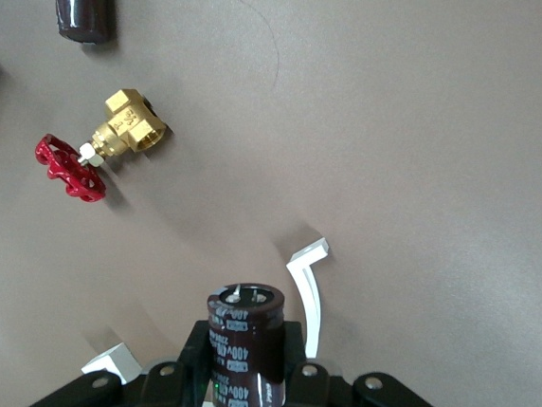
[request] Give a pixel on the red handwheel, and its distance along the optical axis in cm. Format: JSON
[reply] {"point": [83, 183], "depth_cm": 23}
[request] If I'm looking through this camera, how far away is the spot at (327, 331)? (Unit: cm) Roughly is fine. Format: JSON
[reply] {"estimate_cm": 25}
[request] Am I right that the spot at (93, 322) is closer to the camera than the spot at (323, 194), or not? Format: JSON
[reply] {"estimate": false}
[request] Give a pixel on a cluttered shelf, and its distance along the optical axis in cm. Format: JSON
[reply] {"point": null, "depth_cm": null}
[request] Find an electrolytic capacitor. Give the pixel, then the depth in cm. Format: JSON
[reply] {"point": [244, 350], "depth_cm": 13}
